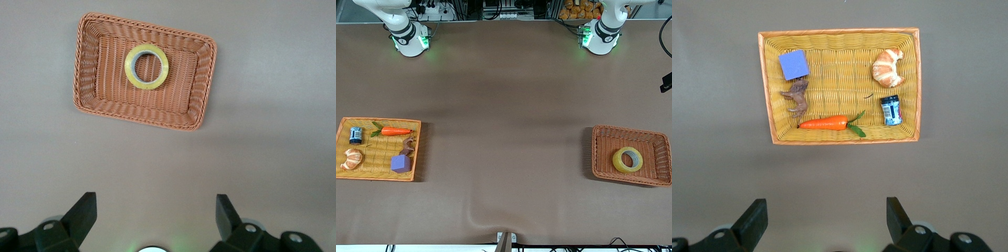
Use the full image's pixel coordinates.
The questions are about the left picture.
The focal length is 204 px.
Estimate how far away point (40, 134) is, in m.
0.604
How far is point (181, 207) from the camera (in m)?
0.668
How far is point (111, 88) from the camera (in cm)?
57.3
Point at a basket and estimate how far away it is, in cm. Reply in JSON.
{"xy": [142, 112], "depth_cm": 56.5}
